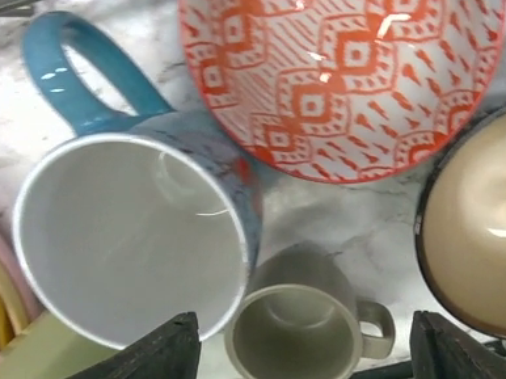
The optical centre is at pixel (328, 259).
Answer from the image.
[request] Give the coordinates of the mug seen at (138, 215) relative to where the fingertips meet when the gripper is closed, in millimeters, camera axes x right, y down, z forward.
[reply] (-78, -39, 78)
